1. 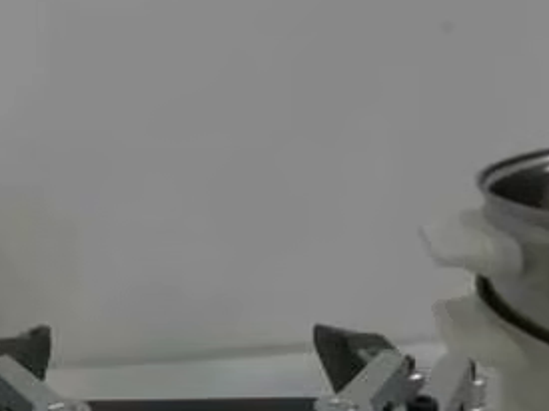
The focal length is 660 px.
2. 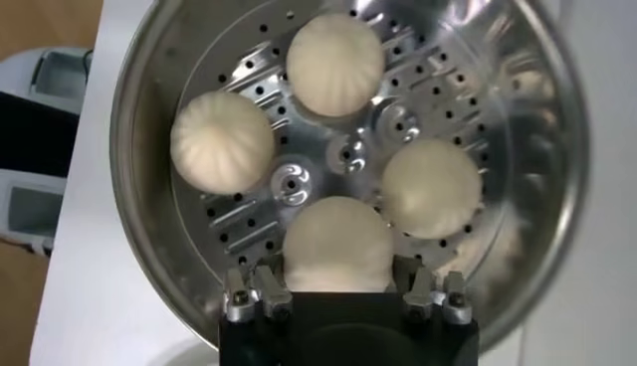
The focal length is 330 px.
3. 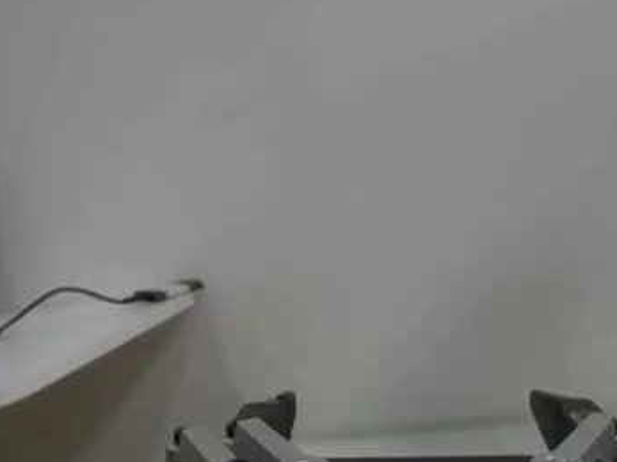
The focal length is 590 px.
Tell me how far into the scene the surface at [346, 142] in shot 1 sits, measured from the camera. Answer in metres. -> ~0.697 m
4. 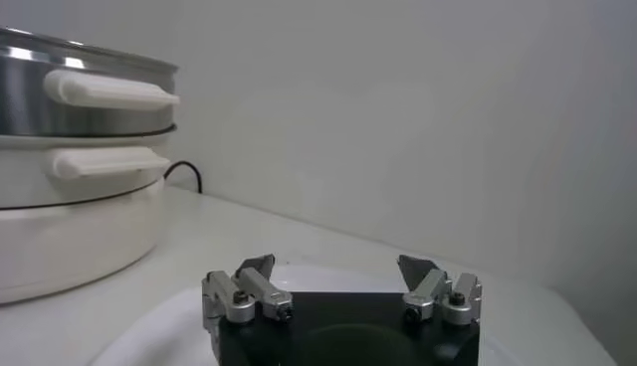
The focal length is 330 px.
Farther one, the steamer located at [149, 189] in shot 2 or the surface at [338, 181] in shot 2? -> the surface at [338, 181] in shot 2
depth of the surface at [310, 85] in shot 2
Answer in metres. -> ~0.238 m
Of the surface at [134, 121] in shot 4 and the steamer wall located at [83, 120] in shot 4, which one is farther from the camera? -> the surface at [134, 121] in shot 4
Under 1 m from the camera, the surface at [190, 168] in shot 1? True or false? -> true
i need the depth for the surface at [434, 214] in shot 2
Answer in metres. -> ~0.231 m
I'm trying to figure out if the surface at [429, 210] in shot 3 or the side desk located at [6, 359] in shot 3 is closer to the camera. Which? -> the side desk located at [6, 359] in shot 3
